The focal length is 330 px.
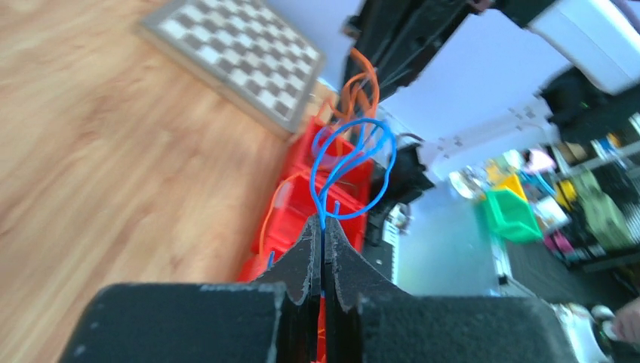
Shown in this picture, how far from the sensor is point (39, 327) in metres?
0.29

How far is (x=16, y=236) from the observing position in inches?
12.17

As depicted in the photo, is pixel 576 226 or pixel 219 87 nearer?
pixel 219 87

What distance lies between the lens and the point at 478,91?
0.79 metres

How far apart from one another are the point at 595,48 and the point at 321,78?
21.76 inches

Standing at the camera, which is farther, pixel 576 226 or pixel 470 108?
pixel 576 226

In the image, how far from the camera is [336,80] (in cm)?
81.3

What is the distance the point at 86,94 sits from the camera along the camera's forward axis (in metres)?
0.41

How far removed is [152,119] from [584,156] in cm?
474.3

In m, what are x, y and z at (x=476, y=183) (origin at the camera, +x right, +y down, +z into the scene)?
(0.421, -0.003, 0.907)

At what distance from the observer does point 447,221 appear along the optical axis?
2.708 ft

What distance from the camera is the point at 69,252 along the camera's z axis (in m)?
0.33

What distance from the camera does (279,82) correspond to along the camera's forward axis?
0.61 metres

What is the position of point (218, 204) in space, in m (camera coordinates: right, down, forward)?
(-0.150, 0.028, 0.455)

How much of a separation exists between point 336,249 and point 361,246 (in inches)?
17.44

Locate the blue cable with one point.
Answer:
(355, 173)

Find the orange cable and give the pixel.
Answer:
(359,87)

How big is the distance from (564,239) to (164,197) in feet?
13.65
